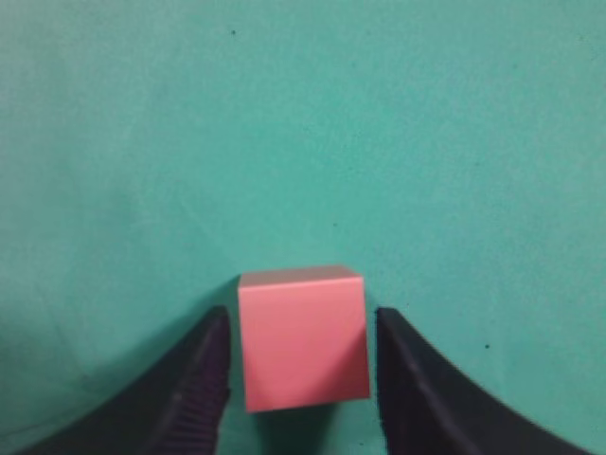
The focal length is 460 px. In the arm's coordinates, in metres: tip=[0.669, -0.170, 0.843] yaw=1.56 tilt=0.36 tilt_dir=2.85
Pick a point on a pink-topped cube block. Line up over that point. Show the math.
Pink-topped cube block: at (303, 336)
Spot straight below the gripper: (300, 307)
Offset right in the picture ~ -0.001 m
Offset up in the picture ~ -0.005 m
Picture right, in the arm's axes = (cos(yaw), sin(yaw)) = (cos(1.56), sin(1.56)) = (0.011, 1.000)
Picture up, in the arm's axes = (-sin(yaw), cos(yaw)) = (-1.000, 0.011)
Move = offset right * picture right + offset up * picture up = -0.001 * (0.011, 1.000) + (-0.005) * (-1.000, 0.011) = (0.005, -0.001) m
New position = tip + move = (0.669, -0.170) + (0.005, -0.001) = (0.674, -0.171) m
Distance to move = sqrt(0.005**2 + (-0.001)**2) = 0.005 m
Already lined up (within 0.02 m)? 0.005 < 0.02, so yes
